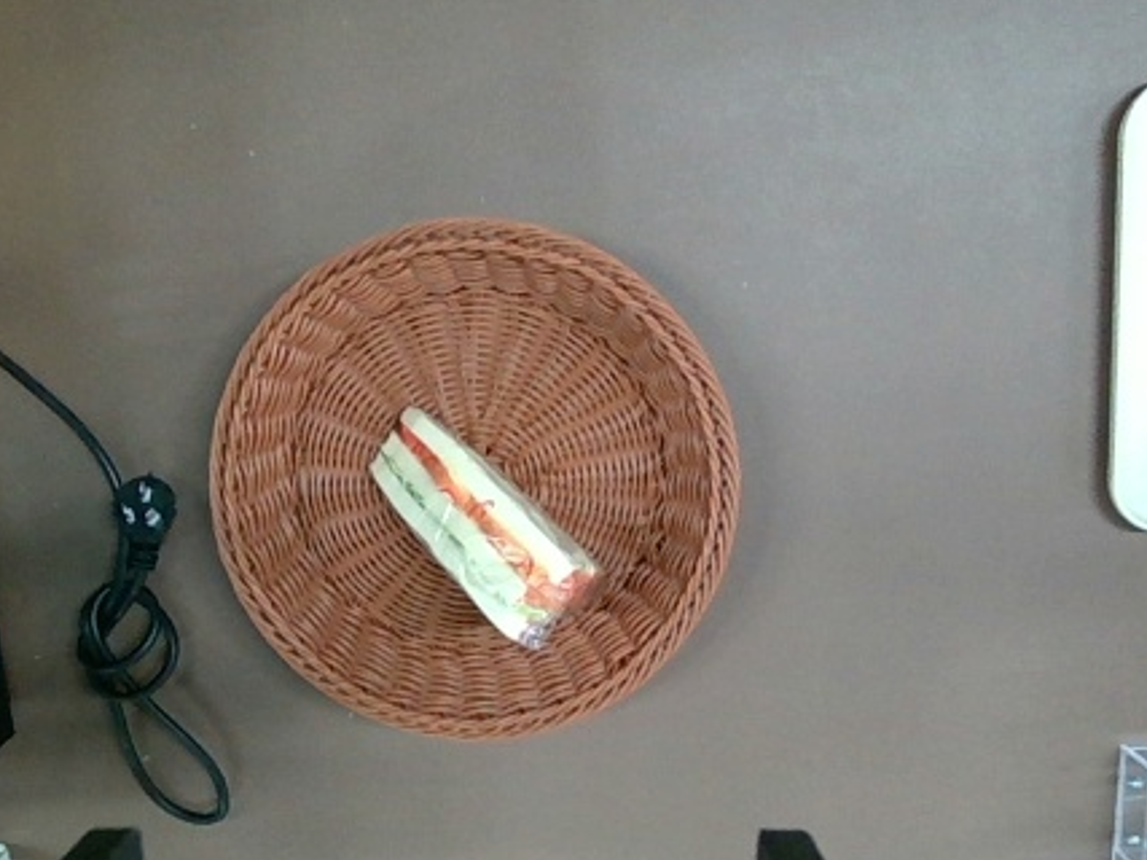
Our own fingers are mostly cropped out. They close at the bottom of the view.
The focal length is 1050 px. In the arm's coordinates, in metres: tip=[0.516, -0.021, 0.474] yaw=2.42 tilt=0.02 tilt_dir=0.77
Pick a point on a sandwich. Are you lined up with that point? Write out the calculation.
Sandwich: at (484, 528)
Going straight down, the gripper lands at: (512, 460)
Offset right in the image ≈ -0.013 m
Offset up in the image ≈ -0.025 m
Image right, in the arm's axes = (cos(yaw), sin(yaw)) = (cos(2.42), sin(2.42)) = (-0.751, 0.661)
Image up, in the arm's axes = (-sin(yaw), cos(yaw)) = (-0.661, -0.751)
Move = offset right · image right + offset up · image up = -0.013 · (-0.751, 0.661) + (-0.025) · (-0.661, -0.751) = (0.026, 0.010) m
New position = tip + move = (0.516, -0.021) + (0.026, 0.010) = (0.542, -0.011) m
Length of the move = √(0.026² + 0.010²) = 0.028 m
Lined up (within 0.02 m)? 0.028 ≥ 0.02, so no
